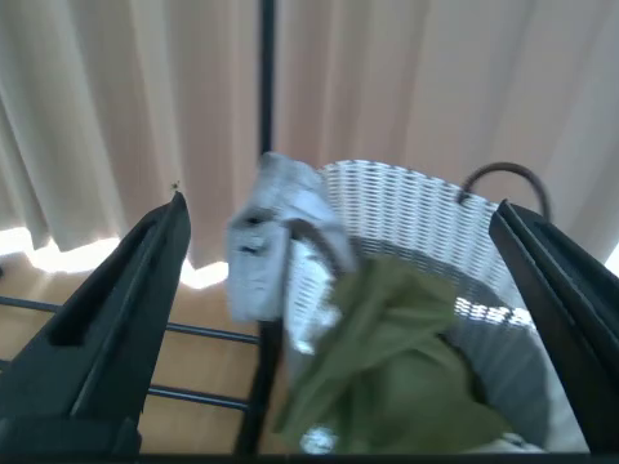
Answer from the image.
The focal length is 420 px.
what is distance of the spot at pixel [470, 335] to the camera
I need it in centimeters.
Maybe 63.9 cm.
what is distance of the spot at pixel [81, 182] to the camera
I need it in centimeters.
Maybe 96.6 cm.
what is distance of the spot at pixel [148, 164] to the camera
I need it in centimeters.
Maybe 92.6 cm.
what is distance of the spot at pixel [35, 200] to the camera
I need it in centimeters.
Maybe 100.5 cm.
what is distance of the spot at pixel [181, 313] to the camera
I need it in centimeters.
Maybe 91.4 cm.
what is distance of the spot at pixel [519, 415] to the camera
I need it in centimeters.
Maybe 53.1 cm.
